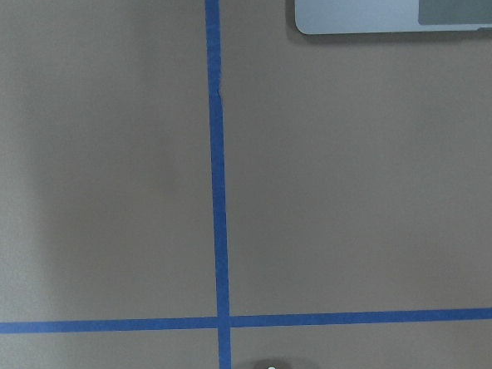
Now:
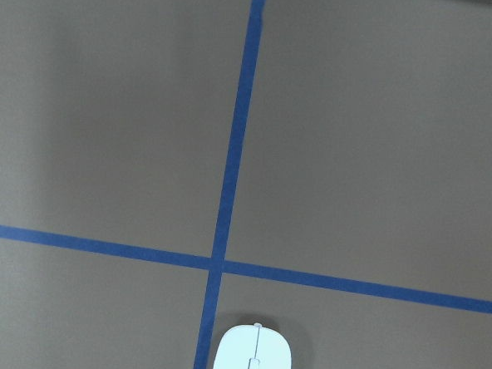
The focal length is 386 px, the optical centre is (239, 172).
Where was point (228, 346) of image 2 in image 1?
out of view
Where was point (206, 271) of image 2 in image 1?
[215, 329]
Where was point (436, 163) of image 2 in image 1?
[406, 194]
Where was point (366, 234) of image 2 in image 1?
[354, 269]
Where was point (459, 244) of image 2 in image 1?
[442, 262]
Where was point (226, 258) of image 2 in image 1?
[231, 314]
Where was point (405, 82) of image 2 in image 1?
[362, 128]
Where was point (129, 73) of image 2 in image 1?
[110, 167]
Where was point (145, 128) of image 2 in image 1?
[134, 213]
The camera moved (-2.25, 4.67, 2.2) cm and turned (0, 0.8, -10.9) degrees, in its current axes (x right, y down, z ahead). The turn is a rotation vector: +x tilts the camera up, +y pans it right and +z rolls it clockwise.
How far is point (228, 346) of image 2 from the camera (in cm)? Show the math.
Same point in image 1: out of view, so can't triangulate
Depth by eye ≈ 28.2 cm
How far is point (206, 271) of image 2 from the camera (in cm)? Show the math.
Same point in image 1: (215, 329)
Lens distortion: small
Without the rotation = (215, 329) rotated by (0, -0.8, 10.9) degrees = (180, 321)
Disparity in y = 321 − 271 = 50 px
Pixels from centre = 321 − 172 = 149 px
Depth = (focal length × move down − pixels from centre × move ahead) / disparity = (386 × 4.67 − 149 × 2.2) / 50 = (1802.62 − 327.8) / 50 = 1474.82 / 50 = 29.5 cm
